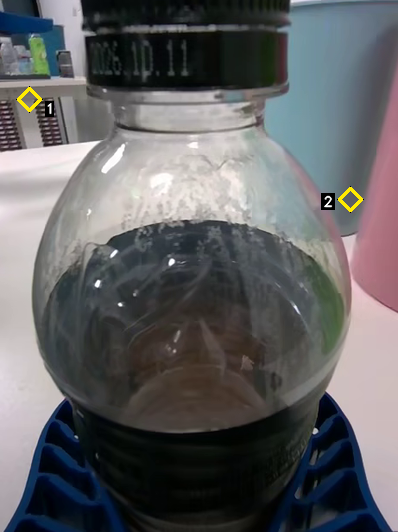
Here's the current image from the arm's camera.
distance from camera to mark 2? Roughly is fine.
It's roughly 14 in from the lens.

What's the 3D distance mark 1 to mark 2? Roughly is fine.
That's roughly 58 in.

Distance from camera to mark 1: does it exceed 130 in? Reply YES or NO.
NO

